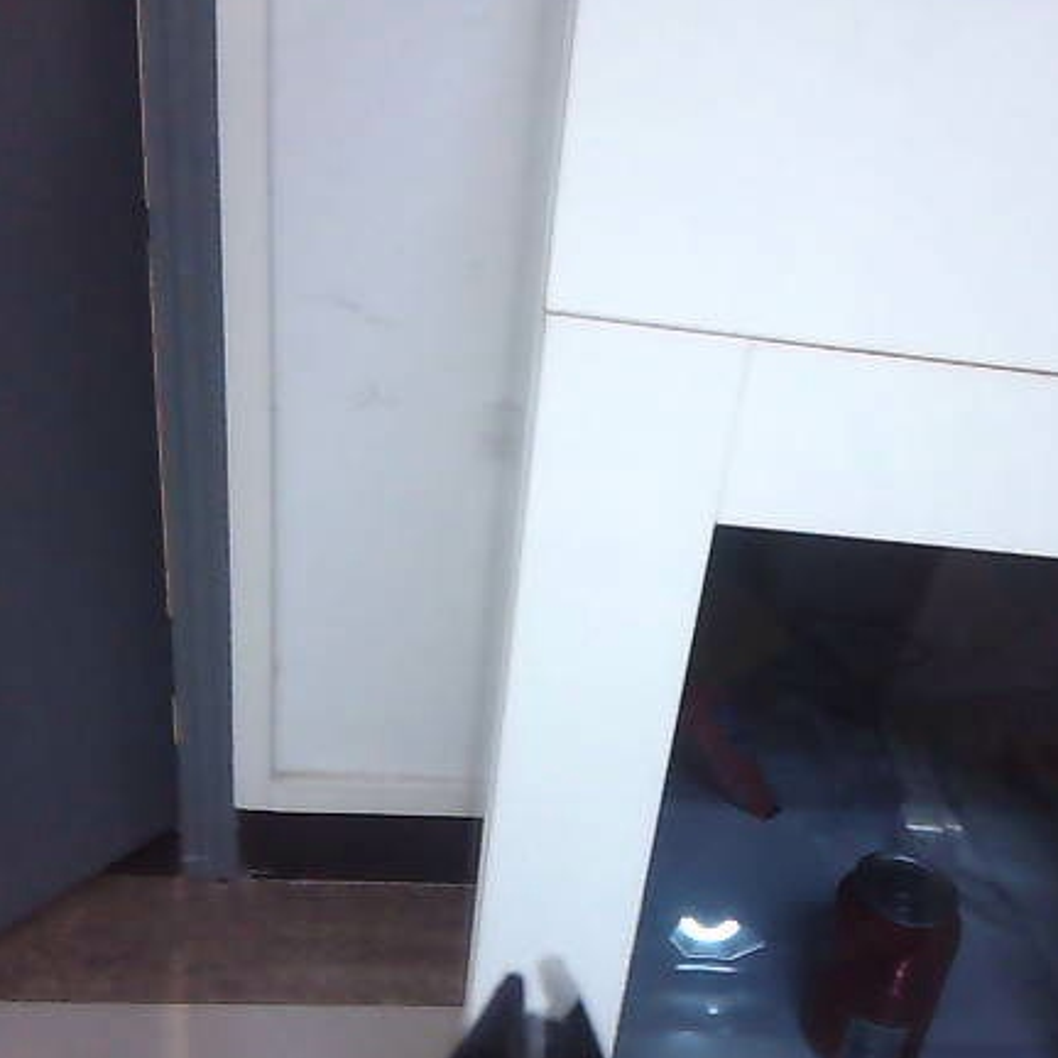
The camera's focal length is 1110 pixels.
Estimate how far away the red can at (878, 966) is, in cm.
56.9
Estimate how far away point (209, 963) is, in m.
1.215
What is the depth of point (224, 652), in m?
1.193
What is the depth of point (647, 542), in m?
0.406
